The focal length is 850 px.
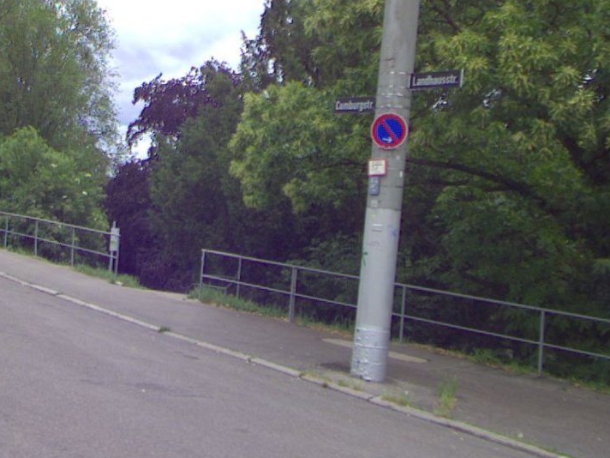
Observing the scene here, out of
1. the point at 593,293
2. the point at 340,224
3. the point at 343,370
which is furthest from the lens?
the point at 340,224

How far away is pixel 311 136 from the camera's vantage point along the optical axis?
42.9 ft

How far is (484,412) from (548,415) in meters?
0.81

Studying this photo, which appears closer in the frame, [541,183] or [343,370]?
[343,370]

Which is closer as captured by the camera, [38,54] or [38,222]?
[38,222]

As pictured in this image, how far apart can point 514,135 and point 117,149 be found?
162ft

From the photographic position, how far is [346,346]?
12881 millimetres

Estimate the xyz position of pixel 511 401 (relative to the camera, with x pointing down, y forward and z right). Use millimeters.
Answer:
(1926, 10624, 2316)

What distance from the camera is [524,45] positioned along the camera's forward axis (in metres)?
10.5

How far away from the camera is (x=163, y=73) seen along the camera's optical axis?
4978cm

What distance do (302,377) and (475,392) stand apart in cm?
208

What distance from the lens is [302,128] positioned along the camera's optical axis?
13169mm

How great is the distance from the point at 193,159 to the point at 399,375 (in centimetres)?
1166

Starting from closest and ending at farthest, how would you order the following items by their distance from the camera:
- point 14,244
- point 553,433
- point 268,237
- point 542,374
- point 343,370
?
1. point 553,433
2. point 343,370
3. point 542,374
4. point 268,237
5. point 14,244

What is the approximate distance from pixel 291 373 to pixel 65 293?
233 inches

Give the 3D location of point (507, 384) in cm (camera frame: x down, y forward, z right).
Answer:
(189, 1160, 248)

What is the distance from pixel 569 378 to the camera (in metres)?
14.0

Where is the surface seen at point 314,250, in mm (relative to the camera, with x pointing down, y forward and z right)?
(421, 18009, 130)

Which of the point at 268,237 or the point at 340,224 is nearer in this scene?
the point at 340,224

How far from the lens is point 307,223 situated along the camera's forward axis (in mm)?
19789

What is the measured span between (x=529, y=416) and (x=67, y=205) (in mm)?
16498

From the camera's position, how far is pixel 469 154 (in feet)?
53.6

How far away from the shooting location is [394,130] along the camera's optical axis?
34.4 feet
